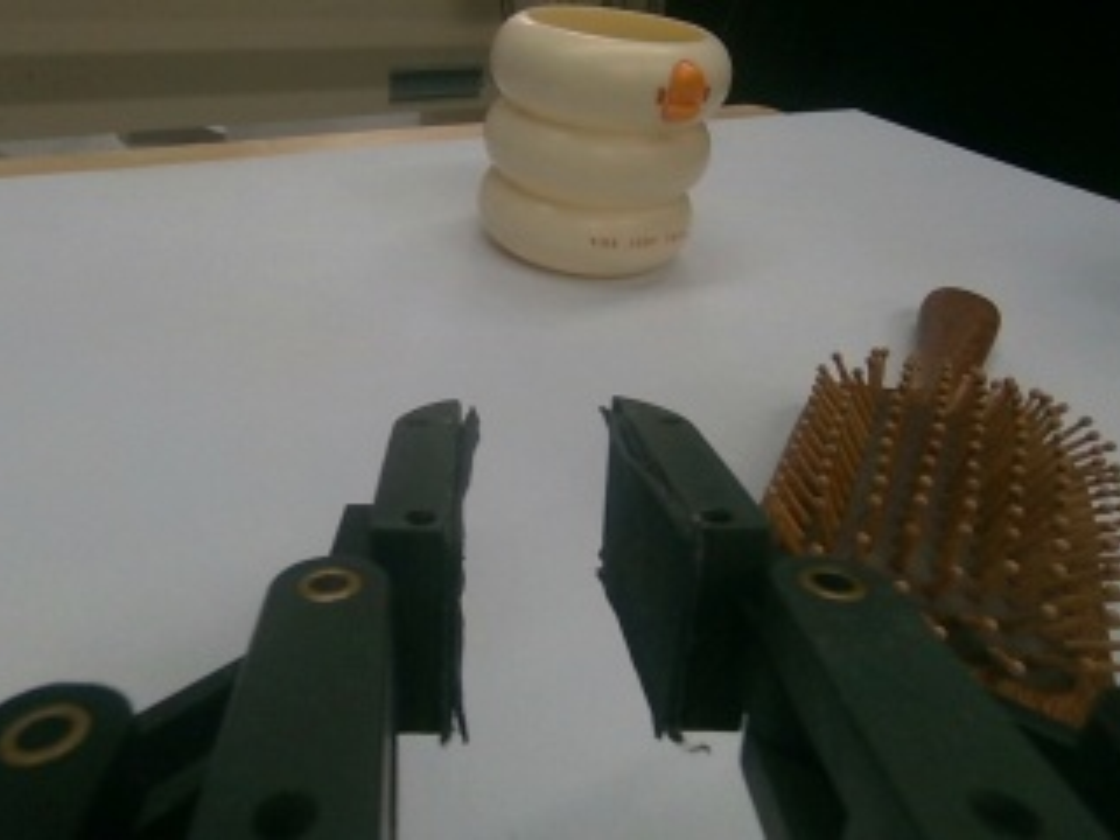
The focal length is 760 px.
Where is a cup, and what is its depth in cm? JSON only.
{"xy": [610, 78], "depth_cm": 29.3}
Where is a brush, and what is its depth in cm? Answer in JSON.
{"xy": [946, 481], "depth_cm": 20.1}
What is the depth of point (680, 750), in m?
0.166
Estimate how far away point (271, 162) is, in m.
0.446
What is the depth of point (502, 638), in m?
0.186
